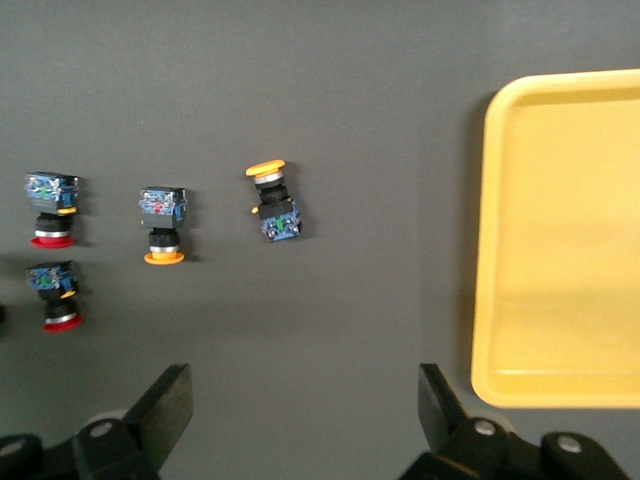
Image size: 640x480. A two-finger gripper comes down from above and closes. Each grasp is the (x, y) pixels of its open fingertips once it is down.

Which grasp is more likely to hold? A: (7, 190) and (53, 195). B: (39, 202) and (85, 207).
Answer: B

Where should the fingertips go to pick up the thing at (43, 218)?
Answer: [[53, 166], [78, 246]]

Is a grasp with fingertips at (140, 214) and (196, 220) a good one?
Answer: Yes

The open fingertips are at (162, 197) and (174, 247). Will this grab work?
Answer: No

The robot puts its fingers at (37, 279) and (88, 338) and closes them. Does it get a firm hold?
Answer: No

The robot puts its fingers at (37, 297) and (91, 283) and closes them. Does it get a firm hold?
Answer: Yes

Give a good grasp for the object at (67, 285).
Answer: [[32, 264], [86, 323]]

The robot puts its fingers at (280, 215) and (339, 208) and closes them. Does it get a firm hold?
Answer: No

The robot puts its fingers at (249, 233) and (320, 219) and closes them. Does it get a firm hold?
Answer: Yes

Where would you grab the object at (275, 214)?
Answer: [[246, 207], [303, 193]]

